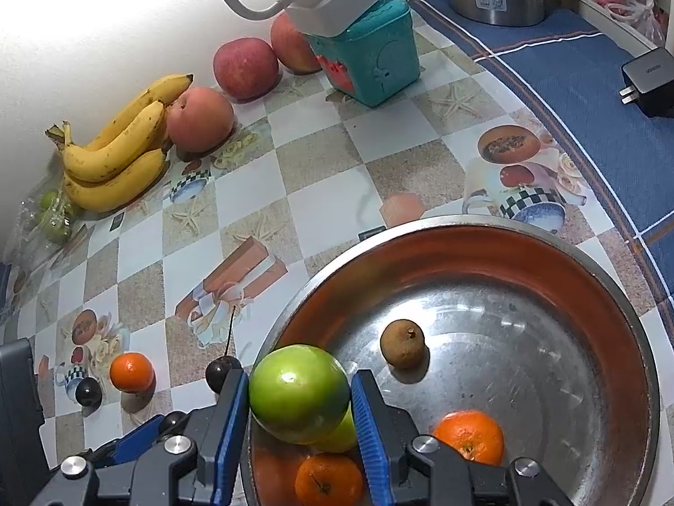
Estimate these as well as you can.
When the green apple at pixel [299, 395] and the brown kiwi at pixel [404, 349] are slid together sideways, which edge of the brown kiwi at pixel [404, 349] makes contact, right or left? Answer in JSON.
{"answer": "left"}
Which way, right or left, should the view swing so the shot moves off the green apple at pixel [299, 395] and onto the brown kiwi at pixel [404, 349]? Answer in JSON.
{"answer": "right"}
